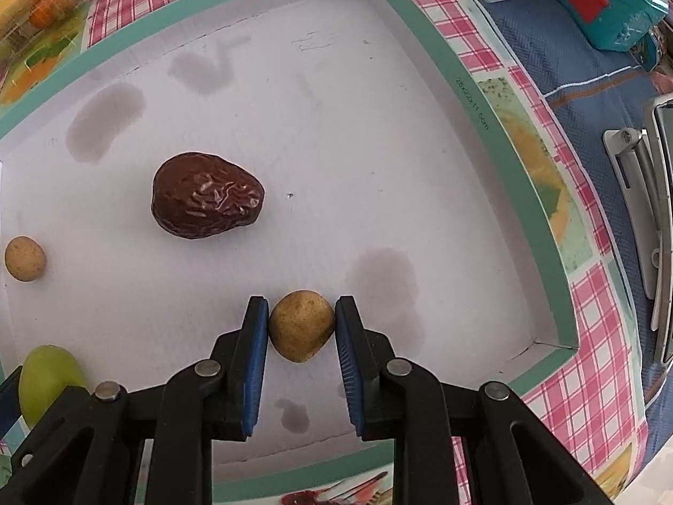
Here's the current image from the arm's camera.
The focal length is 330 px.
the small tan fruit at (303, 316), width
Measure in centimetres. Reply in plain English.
The breadth of the small tan fruit at (303, 316) is about 2.6 centimetres.
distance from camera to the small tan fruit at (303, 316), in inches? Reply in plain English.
The small tan fruit at (303, 316) appears at a camera distance of 4.4 inches.
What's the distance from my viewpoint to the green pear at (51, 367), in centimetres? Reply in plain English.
The distance between the lens and the green pear at (51, 367) is 10.8 centimetres.
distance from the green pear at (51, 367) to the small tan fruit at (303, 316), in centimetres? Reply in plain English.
The real-world distance between the green pear at (51, 367) and the small tan fruit at (303, 316) is approximately 12.0 centimetres.
